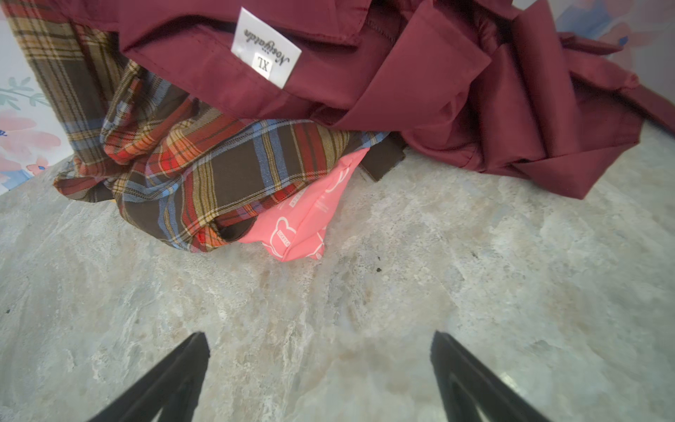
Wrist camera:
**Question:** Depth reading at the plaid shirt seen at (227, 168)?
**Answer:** about 189 mm

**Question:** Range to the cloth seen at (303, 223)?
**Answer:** about 192 mm

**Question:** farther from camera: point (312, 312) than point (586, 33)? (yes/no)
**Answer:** no

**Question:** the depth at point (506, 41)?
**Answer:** about 202 mm

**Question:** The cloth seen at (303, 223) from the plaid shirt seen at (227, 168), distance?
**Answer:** about 73 mm

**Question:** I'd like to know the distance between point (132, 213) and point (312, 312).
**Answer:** about 193 mm

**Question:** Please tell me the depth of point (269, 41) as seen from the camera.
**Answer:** about 122 mm

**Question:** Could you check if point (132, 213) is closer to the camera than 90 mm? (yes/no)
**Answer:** no

